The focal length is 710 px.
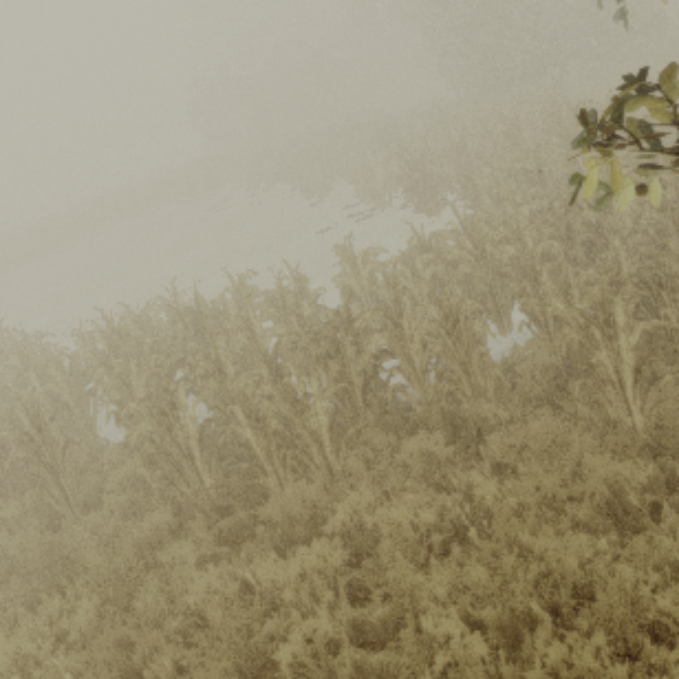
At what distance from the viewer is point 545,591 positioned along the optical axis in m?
5.97

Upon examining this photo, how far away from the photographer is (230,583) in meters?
7.01

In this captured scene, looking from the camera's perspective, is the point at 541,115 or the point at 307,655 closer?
the point at 307,655

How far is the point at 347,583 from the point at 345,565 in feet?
0.63

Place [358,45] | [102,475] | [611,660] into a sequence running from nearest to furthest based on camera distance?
[611,660] < [102,475] < [358,45]

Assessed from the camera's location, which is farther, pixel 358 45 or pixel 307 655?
pixel 358 45

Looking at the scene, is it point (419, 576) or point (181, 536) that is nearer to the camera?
point (419, 576)

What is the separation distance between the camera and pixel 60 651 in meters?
7.11

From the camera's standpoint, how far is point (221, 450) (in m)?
9.39

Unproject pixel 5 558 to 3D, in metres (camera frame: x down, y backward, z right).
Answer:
(2.72, -9.31, -4.31)

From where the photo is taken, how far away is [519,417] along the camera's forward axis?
8096mm

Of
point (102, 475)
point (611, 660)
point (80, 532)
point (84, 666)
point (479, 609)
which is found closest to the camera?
point (611, 660)

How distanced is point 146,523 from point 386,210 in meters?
13.6

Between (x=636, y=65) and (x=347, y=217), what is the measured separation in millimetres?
12340

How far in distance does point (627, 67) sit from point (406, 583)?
23.5m

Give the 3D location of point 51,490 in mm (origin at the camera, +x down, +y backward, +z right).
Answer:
(1894, -9367, -3779)

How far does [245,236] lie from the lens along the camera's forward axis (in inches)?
999

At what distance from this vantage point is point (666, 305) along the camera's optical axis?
782 cm

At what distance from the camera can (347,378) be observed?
27.2ft

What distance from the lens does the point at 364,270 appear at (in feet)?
38.3
